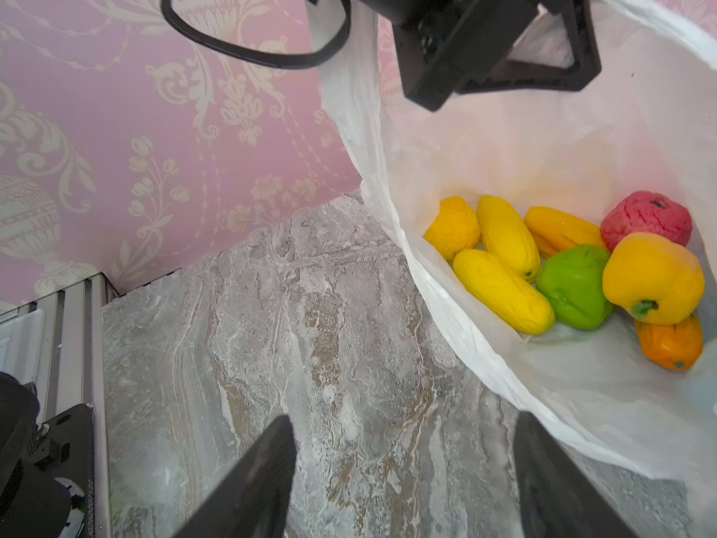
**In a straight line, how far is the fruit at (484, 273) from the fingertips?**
~0.290 meters

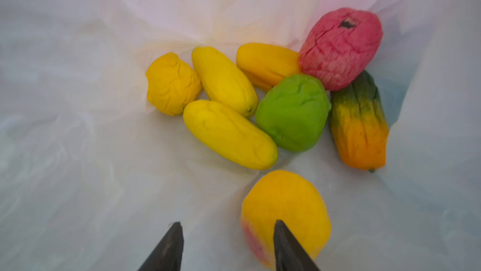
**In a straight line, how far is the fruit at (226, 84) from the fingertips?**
~0.158 meters

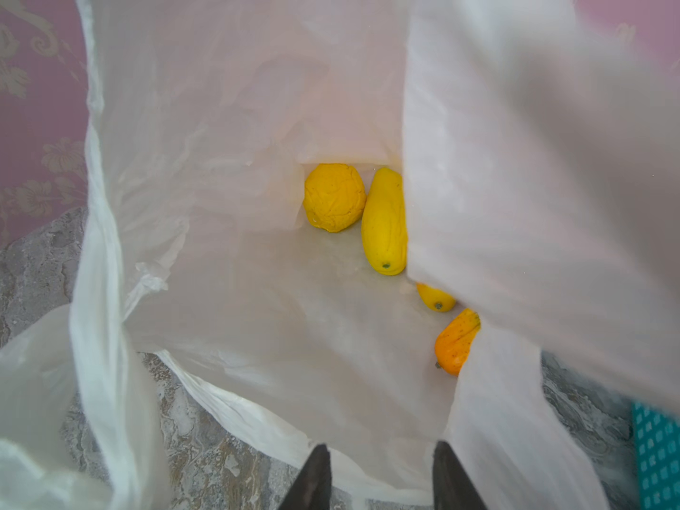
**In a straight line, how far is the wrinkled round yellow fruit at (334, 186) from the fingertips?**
~0.284 meters

